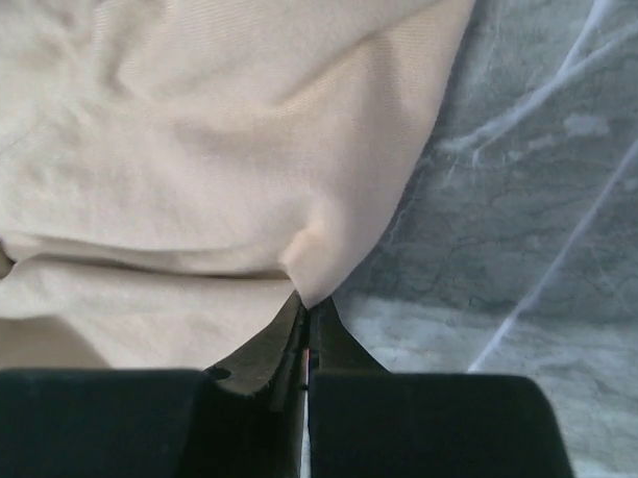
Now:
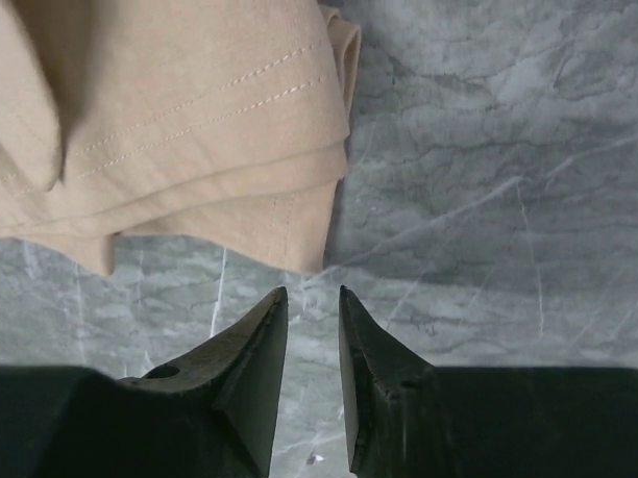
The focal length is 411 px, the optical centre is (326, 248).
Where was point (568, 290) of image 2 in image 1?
out of view
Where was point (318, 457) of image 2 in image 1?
out of view
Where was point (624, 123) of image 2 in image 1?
out of view
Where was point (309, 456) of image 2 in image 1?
out of view
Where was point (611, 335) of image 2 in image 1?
out of view
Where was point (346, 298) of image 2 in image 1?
on the gripper
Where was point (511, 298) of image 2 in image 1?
out of view
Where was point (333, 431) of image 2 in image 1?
out of view
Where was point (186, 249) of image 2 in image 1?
hidden
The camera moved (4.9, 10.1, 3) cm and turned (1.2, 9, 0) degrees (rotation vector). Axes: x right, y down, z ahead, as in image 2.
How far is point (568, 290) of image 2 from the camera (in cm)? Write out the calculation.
Match in image 1: out of view, so can't triangulate
Estimated depth ≈ 14.3 cm
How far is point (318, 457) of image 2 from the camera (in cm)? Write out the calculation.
Match in image 1: out of view, so can't triangulate
Estimated depth ≈ 25.3 cm
